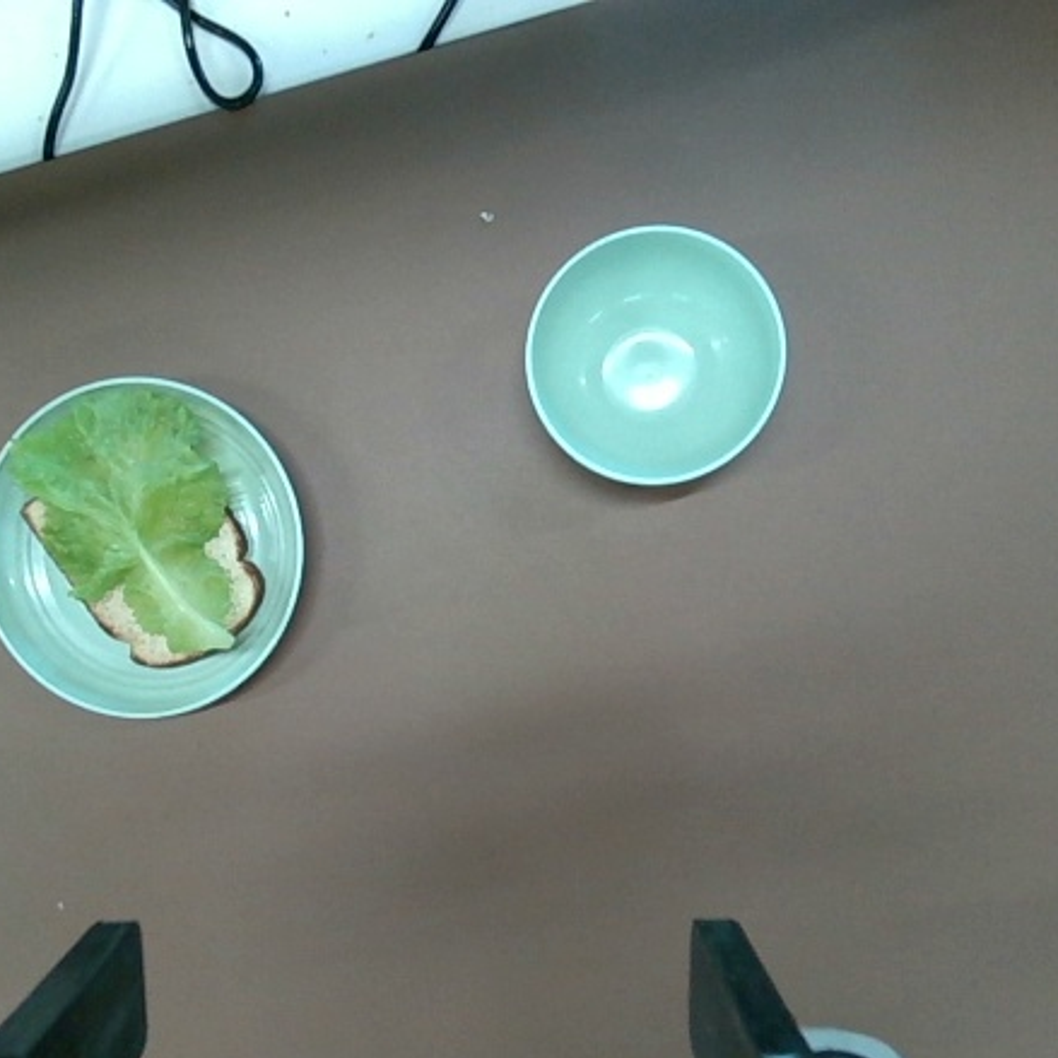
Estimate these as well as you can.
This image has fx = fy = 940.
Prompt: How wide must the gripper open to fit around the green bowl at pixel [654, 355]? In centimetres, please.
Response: Best guess: 13.4 cm.

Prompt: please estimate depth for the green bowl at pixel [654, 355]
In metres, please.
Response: The depth is 0.528 m.

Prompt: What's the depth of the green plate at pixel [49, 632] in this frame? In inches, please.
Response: About 22.1 in.

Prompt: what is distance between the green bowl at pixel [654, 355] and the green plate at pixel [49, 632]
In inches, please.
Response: 15.5 in

